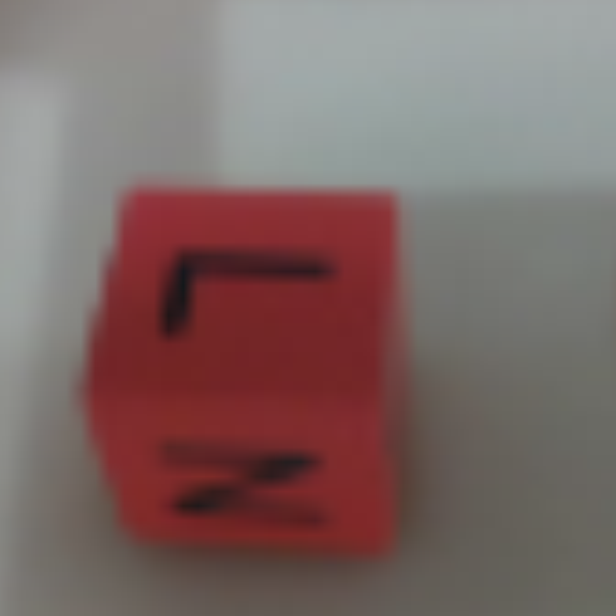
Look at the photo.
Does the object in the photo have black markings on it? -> Yes, it has black letter-like markings.
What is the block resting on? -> The block is on a plain greyish surface.
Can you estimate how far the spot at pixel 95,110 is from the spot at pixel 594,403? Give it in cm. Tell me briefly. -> Straight line: 9.3 cm.
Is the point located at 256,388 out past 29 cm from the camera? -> No
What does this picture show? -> A blurry close-up shows a red block with black letter-like marks, sitting on a plain greyish surface.
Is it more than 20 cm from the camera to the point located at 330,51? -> Yes
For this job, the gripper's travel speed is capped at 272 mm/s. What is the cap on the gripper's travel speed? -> 272 mm/s
